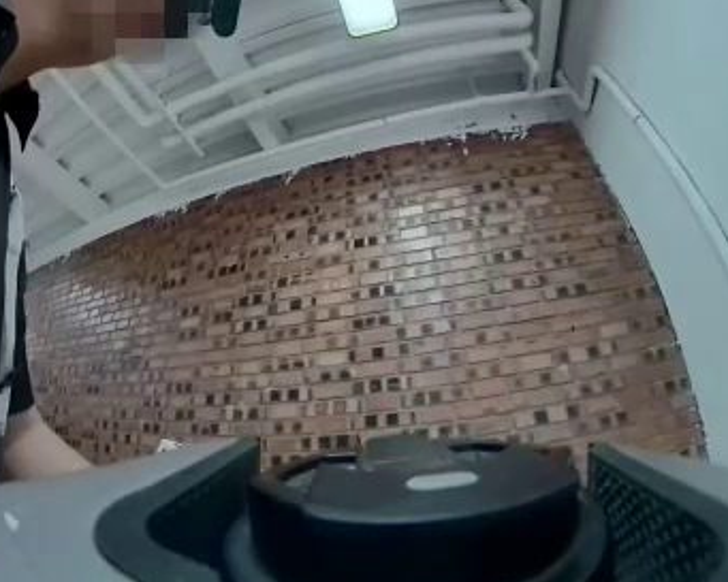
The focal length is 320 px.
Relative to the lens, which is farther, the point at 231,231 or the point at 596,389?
the point at 231,231

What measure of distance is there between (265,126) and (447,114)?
1.00 m

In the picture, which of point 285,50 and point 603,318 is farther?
point 285,50

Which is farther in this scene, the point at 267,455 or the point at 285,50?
the point at 285,50

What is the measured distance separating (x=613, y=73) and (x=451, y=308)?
112.2 centimetres

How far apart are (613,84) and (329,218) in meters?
1.31

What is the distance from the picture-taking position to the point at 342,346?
119.2 cm

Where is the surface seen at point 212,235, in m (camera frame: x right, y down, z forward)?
(-0.811, -0.291, 1.686)

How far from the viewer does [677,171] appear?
664mm

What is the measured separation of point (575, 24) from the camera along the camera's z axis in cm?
99.8

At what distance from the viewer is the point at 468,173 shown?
1349 millimetres

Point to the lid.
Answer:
(417, 555)

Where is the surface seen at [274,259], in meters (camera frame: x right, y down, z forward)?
(-0.407, -0.144, 1.470)

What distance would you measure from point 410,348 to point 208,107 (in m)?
1.66

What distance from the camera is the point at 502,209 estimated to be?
1220 millimetres

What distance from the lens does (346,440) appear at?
104.7 cm

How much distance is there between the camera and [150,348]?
4.943 ft

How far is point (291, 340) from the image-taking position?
127.0cm
